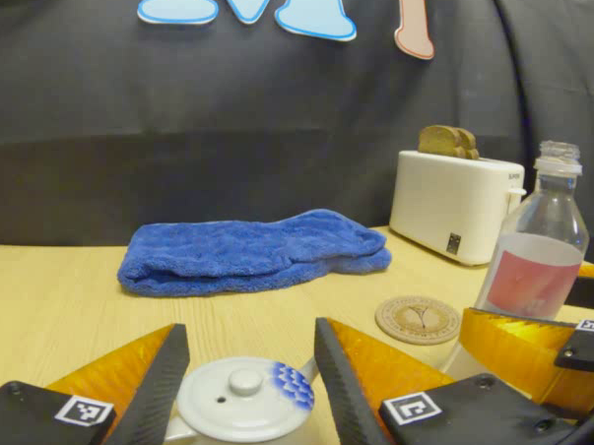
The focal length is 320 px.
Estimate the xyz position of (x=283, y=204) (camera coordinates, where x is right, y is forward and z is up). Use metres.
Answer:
(-0.023, 0.541, 0.035)

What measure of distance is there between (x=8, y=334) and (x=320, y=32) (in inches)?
25.89

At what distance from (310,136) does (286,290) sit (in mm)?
301

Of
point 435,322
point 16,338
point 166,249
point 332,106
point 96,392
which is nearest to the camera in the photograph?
point 96,392

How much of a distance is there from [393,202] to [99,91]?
567 mm

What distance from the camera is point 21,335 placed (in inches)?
7.54

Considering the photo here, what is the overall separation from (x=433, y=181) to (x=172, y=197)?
42.2 cm

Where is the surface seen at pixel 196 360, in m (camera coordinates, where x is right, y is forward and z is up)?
(-0.078, 0.230, -0.134)

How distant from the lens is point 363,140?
56.9cm

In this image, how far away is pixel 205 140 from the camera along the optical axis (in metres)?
0.446

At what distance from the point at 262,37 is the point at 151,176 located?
0.313 m

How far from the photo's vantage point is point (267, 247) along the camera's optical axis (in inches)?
16.81

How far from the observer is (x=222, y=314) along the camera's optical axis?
308 mm

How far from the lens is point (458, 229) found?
1.452 ft

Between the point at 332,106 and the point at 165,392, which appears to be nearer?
the point at 165,392

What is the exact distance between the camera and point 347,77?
512 millimetres

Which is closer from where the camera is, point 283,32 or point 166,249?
point 166,249

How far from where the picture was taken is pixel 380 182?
0.619 meters

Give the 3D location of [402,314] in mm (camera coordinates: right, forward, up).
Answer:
(115, 313, -113)

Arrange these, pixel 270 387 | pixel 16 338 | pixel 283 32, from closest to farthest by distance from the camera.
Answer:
pixel 270 387 → pixel 16 338 → pixel 283 32

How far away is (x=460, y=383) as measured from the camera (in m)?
0.079

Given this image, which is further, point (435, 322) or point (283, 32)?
point (283, 32)

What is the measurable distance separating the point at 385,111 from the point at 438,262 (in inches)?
13.32
